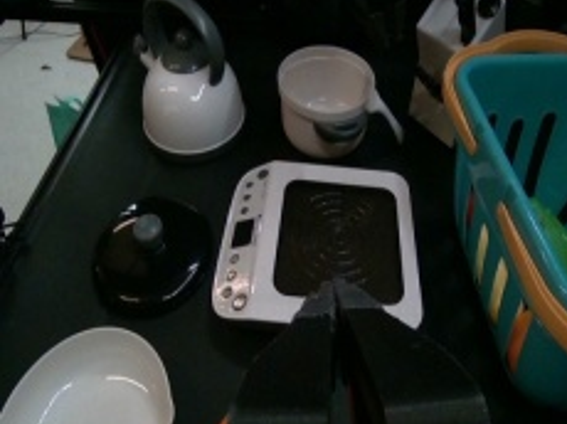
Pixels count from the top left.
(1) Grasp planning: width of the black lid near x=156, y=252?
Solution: About 0.100 m
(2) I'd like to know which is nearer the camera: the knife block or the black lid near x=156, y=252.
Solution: The black lid
